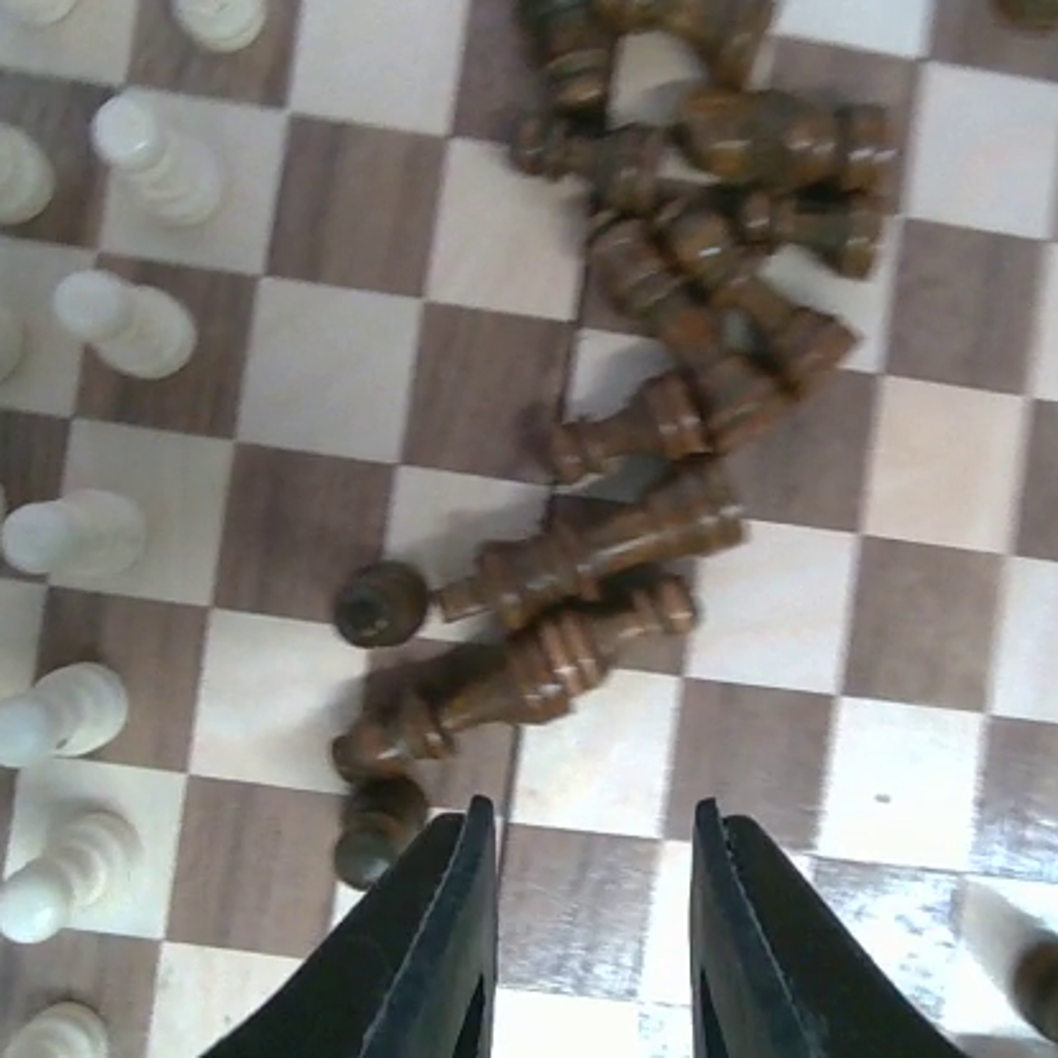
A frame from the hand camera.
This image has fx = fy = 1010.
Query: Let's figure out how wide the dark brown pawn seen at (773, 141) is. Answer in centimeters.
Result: That'd be about 1.6 centimeters.
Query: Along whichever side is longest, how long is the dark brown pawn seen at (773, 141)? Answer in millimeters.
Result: Roughly 37 millimeters at its longest.
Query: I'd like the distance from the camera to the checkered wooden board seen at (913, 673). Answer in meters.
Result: About 0.190 meters.
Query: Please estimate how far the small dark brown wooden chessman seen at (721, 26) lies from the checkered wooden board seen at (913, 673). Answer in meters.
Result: It comes to 0.122 meters.
